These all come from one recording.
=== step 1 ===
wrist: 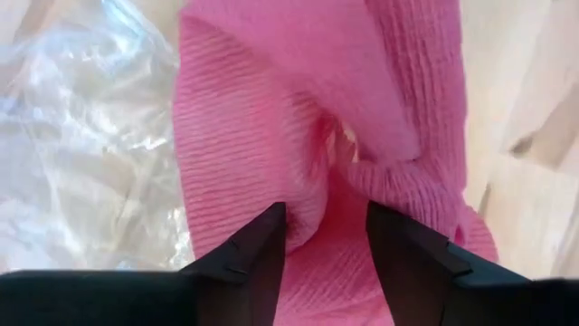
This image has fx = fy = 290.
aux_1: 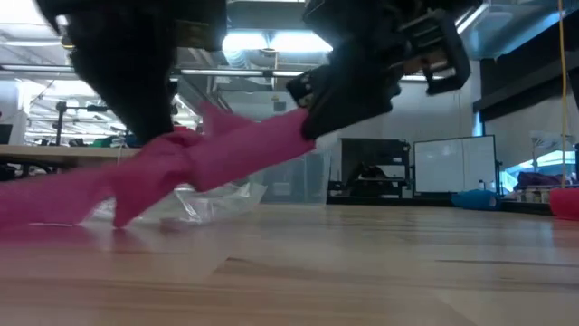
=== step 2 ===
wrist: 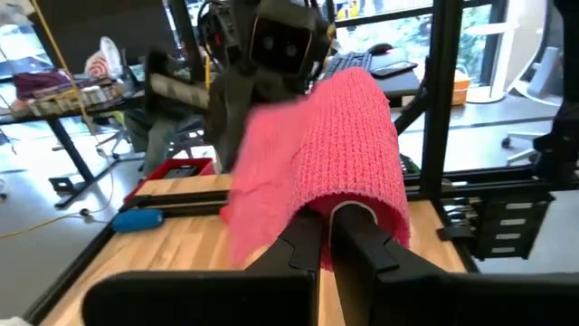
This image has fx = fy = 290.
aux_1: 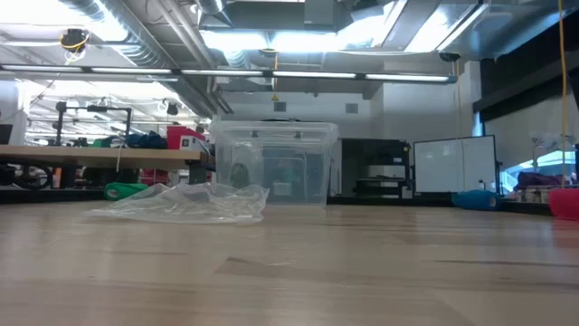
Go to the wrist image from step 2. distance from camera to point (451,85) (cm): 50.5
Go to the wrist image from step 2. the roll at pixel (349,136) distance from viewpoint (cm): 11.6
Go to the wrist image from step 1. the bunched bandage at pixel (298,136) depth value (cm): 10.7
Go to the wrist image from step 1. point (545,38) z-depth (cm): 17.5
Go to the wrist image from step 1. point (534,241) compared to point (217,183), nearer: point (217,183)
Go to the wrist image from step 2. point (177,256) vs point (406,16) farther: point (406,16)
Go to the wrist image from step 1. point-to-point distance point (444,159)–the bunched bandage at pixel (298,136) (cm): 5.0
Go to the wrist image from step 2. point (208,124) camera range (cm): 22.4
